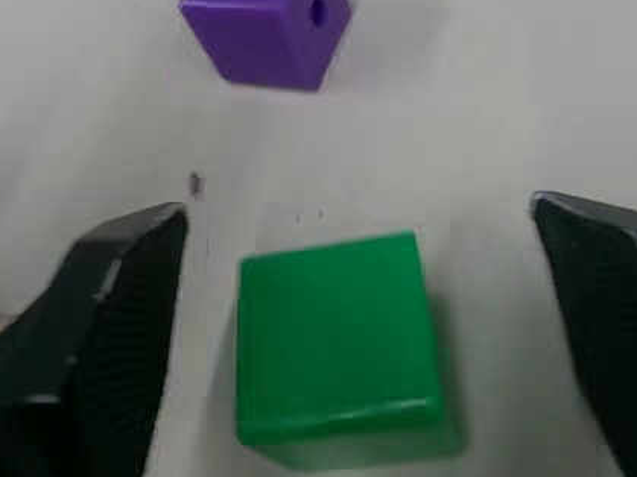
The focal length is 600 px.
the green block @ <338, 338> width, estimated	3.1 cm
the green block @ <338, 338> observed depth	9.0 cm
